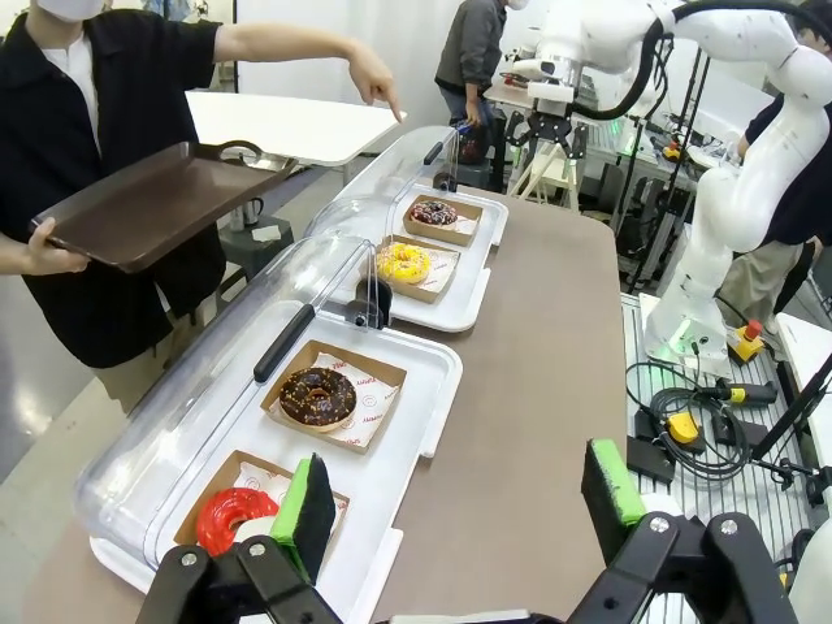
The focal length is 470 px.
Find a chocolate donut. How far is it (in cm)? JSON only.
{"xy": [316, 397], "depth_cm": 55.0}
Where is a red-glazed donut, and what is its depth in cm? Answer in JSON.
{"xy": [235, 506], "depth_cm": 42.3}
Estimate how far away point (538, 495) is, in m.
0.515
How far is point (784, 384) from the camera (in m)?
0.928
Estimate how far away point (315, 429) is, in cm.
52.1
